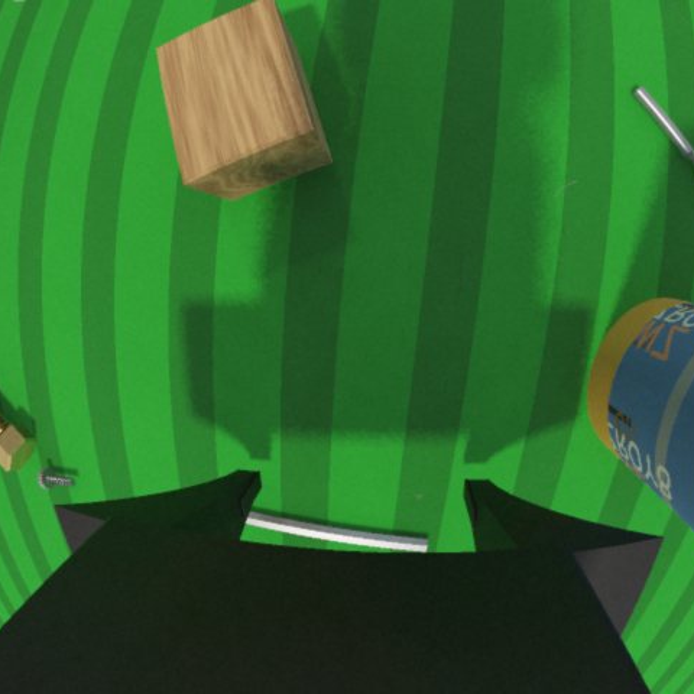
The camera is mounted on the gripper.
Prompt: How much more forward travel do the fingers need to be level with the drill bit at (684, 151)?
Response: Roughly 0.6 centimetres ahead of the tips.

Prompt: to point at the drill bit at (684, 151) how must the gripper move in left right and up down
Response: Go 11.0 centimetres right and 11.1 centimetres up.

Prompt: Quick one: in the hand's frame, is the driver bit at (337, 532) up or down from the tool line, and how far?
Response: You need 2.4 centimetres down.

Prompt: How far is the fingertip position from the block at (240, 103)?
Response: 11.0 centimetres away.

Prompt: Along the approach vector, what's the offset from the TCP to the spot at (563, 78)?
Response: That'd be 0.8 centimetres.

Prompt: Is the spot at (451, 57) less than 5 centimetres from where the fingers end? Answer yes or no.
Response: no

